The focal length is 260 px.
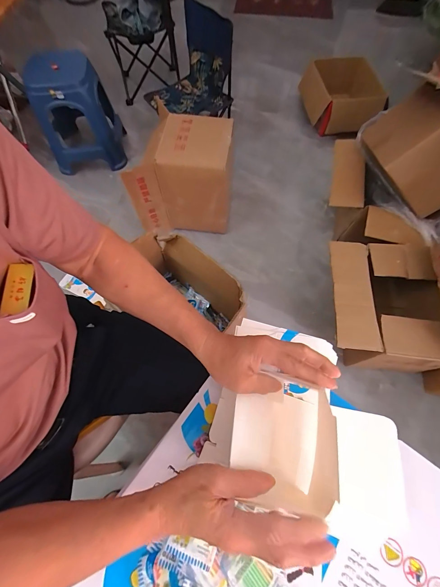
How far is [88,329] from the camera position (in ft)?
1.409

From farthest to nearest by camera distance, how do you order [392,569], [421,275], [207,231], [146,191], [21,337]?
[207,231], [146,191], [421,275], [392,569], [21,337]

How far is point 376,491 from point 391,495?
2.2cm

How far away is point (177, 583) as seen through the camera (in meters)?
0.332

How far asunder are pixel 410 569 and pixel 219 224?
3.452 ft

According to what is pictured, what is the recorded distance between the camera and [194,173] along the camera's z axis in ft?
2.918

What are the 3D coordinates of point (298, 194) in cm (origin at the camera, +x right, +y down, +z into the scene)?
(38.1, -48.2, 126.8)

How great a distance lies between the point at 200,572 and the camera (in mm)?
325

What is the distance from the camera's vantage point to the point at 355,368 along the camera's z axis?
0.975 metres

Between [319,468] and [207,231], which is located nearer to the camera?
[319,468]

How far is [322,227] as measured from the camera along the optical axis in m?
1.203

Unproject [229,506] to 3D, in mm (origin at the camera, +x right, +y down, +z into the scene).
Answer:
(10, 215, 263)

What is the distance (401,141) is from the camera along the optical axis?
0.807 m

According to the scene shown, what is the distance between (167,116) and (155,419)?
111.5 cm

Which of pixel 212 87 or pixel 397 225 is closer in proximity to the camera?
pixel 397 225

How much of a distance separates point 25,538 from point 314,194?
137.1 centimetres

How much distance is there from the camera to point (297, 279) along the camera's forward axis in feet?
3.653

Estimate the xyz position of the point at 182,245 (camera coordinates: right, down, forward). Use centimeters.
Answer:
(-11.6, -14.8, 81.0)

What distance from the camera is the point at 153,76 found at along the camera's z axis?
1541 mm

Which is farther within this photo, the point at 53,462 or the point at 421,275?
the point at 421,275

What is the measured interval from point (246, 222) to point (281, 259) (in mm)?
325

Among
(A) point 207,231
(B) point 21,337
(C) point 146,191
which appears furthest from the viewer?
(A) point 207,231

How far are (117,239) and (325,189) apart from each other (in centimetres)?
119.1
